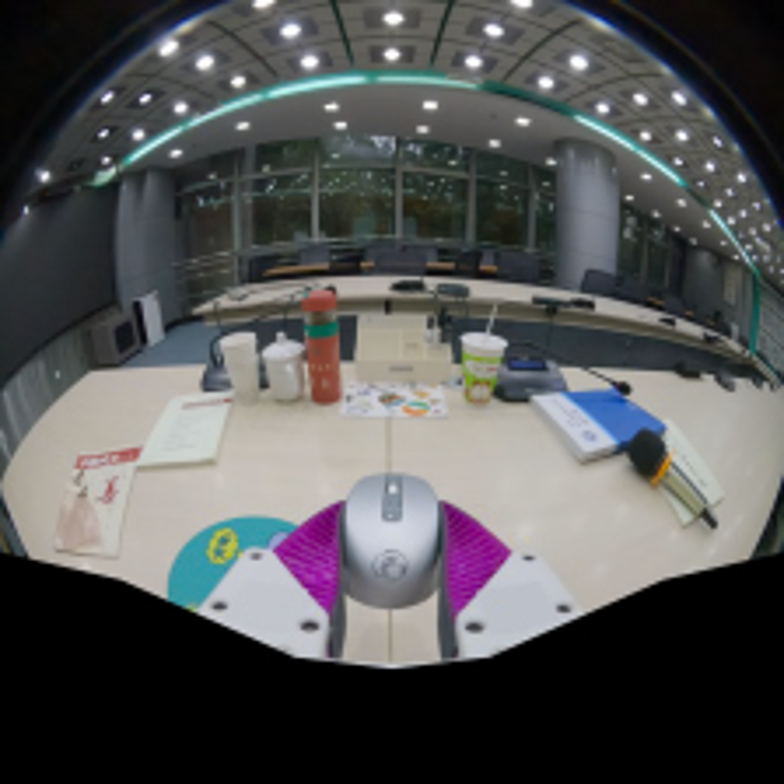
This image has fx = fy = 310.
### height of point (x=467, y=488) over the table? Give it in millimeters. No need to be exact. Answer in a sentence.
It's 0 mm up.

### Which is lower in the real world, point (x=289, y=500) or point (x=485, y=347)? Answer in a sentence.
Point (x=289, y=500) is lower.

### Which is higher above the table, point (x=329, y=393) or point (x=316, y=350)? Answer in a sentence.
Point (x=316, y=350) is higher.

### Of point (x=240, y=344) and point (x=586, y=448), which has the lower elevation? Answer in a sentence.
It's point (x=586, y=448).

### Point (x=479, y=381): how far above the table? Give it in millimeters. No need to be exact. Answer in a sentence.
It's 59 mm up.

